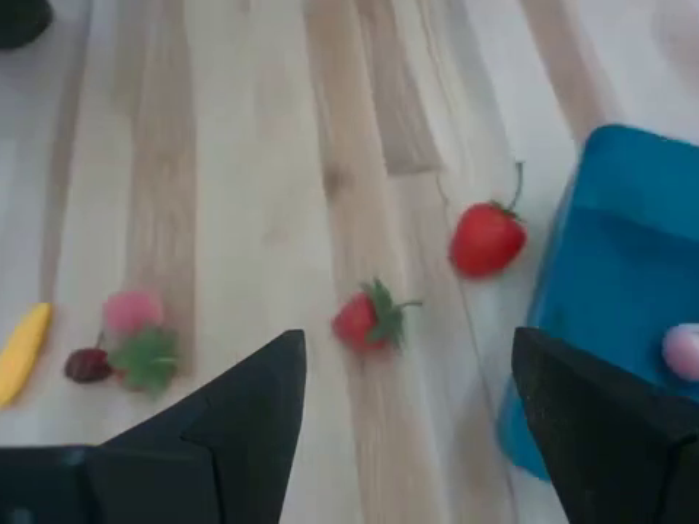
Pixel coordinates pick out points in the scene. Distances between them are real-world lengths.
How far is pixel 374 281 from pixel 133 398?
0.156 metres

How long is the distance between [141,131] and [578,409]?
35.5 centimetres

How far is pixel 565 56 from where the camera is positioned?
354mm

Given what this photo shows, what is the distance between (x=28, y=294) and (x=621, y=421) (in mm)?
341

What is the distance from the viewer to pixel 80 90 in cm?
37.1

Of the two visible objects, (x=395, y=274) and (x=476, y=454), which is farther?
(x=395, y=274)

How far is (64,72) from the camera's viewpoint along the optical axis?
0.380 meters

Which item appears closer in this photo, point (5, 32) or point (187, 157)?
point (187, 157)

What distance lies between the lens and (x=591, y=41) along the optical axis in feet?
1.175

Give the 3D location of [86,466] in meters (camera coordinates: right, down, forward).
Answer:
(-0.020, 0.015, 0.036)

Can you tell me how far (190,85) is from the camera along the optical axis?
36.6 centimetres

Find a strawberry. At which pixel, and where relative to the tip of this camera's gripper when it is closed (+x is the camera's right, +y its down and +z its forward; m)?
(370, 320), offset (-0.003, 0.012, 0.145)

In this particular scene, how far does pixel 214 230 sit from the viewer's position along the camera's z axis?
0.314 meters

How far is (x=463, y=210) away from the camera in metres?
0.307

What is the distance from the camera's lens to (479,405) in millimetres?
259

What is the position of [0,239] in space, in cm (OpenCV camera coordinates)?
(-23.4, -1.5, 32.2)

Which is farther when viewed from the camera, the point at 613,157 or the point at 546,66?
the point at 546,66

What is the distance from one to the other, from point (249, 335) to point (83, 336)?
0.102 m
